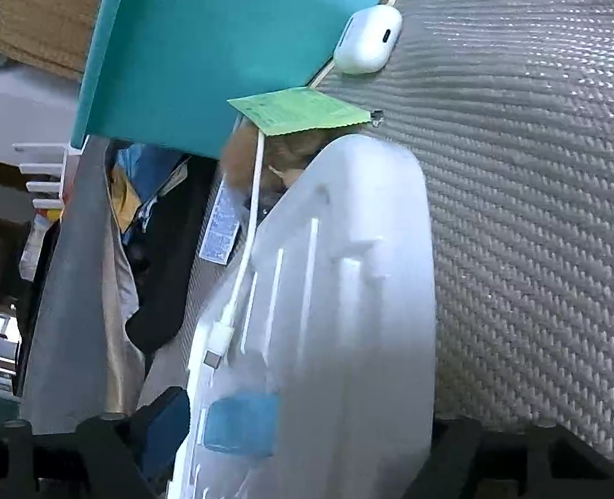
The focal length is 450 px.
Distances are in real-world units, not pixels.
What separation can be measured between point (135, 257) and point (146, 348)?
5.24 inches

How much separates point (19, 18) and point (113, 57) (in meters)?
0.490

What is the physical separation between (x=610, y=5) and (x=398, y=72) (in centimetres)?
11.9

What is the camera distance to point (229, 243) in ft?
1.126

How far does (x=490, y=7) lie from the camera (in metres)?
0.157

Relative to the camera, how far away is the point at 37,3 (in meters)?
0.514

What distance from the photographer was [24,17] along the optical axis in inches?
20.89

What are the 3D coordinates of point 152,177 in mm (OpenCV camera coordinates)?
(-189, -91, 525)

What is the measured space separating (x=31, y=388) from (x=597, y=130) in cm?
56.1

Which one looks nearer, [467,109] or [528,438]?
[528,438]

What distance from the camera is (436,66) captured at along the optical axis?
18.0 cm

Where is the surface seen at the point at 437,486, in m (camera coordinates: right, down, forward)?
(0.022, 0.038, 0.064)

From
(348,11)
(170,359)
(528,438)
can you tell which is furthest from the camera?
(170,359)

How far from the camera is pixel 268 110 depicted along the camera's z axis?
24.4 cm

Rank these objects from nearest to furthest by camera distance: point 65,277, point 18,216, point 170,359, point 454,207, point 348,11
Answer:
point 454,207
point 348,11
point 170,359
point 65,277
point 18,216

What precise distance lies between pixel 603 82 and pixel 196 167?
45.2cm

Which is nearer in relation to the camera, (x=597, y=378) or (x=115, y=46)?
(x=597, y=378)

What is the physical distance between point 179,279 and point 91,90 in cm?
23.3

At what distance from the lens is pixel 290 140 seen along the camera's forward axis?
0.241 metres

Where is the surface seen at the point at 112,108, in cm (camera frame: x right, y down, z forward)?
(-14.4, -11.0, 30.4)

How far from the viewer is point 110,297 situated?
525 mm

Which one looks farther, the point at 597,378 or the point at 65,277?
the point at 65,277

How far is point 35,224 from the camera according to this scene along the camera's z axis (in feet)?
3.351
